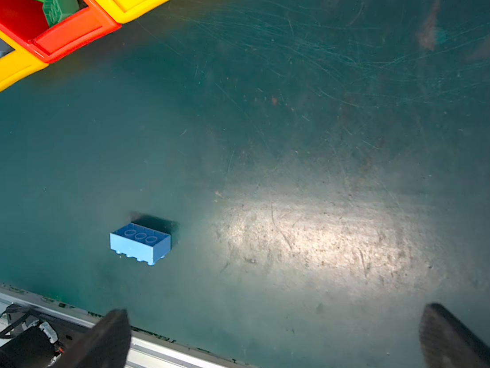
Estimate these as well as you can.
Is the light blue lego seen at (x=136, y=242) narrow enough to fit in a gripper that opens to 2.1 cm? -> no
Identify the direction, left or right, in which the light blue lego seen at (x=136, y=242) must move to be horizontally centred in the picture. -> right
